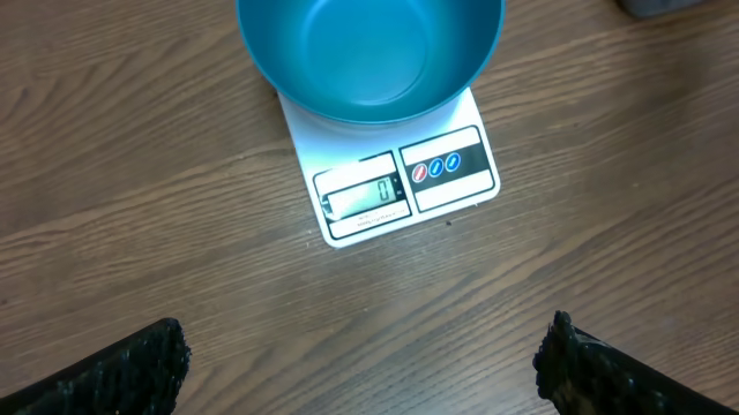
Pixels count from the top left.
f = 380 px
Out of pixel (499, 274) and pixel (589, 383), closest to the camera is pixel (589, 383).
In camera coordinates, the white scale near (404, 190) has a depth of 12 inches.
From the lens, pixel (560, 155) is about 13 inches away.
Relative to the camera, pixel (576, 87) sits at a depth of 13 inches.
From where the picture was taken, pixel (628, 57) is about 13 inches away.
